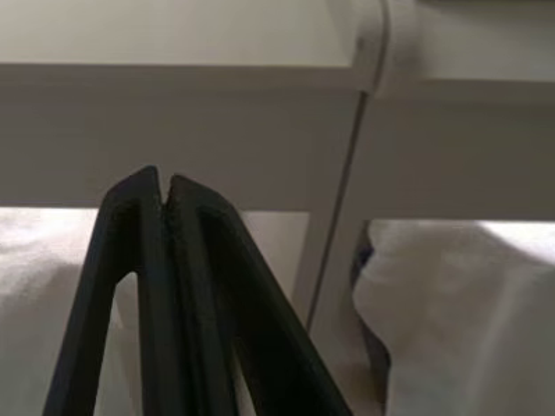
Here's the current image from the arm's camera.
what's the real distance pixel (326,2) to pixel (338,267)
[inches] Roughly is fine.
Approximately 6in.

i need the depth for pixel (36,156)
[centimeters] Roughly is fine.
Approximately 49cm.

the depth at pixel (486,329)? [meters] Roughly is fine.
Approximately 0.81m.

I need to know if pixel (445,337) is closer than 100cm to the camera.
Yes.

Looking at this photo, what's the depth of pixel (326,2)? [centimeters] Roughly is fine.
Approximately 52cm.

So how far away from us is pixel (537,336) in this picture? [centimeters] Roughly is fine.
Approximately 80cm.

